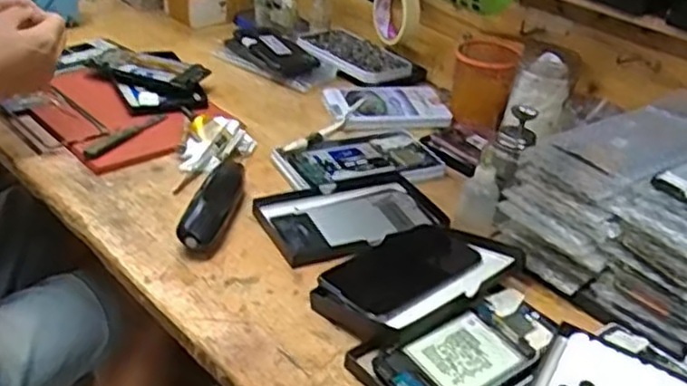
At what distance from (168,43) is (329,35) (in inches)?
9.38

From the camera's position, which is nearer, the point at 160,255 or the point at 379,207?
the point at 160,255

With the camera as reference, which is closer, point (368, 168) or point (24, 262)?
point (368, 168)

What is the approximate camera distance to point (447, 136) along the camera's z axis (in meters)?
0.870

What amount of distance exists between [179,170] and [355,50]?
36.7 centimetres

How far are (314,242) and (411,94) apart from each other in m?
0.347

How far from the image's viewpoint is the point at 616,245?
601mm

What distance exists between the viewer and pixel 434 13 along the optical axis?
954 mm

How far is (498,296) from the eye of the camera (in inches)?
23.68

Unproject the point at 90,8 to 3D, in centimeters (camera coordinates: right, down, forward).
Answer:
(-39.3, -28.6, 112.1)

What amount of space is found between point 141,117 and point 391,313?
412 mm

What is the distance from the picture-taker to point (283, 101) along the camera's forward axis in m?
0.920

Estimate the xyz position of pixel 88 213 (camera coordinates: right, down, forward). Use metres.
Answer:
(-0.242, 0.019, 0.684)

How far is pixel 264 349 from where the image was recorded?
55.7 centimetres

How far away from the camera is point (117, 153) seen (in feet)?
2.507

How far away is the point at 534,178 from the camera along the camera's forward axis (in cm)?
64.1

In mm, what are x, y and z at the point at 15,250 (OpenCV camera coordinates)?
(-407, 71, 897)

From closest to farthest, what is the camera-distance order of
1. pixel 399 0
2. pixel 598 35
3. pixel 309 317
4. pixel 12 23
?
1. pixel 309 317
2. pixel 12 23
3. pixel 598 35
4. pixel 399 0

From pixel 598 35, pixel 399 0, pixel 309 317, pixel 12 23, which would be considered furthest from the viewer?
pixel 399 0

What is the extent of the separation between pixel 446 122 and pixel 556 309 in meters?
0.332

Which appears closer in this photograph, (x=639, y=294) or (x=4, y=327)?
(x=639, y=294)

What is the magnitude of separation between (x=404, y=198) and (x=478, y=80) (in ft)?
0.772

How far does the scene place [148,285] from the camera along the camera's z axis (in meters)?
0.604
